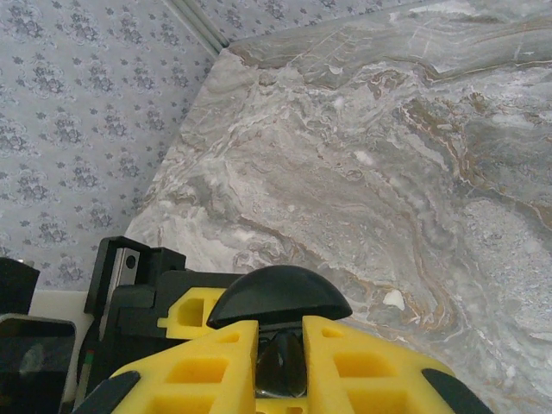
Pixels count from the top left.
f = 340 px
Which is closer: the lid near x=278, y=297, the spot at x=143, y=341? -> The lid near x=278, y=297
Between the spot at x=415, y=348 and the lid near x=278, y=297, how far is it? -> 26 cm
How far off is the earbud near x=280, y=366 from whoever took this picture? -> 9 cm
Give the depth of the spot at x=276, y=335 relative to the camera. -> 9 cm
